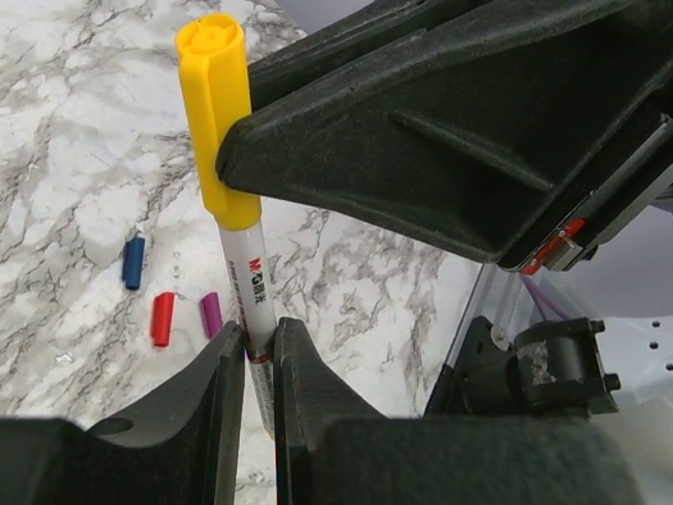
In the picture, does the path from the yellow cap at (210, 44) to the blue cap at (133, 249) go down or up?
down
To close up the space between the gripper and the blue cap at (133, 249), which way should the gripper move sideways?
left
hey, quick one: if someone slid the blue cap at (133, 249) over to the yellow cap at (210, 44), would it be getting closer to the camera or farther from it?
closer
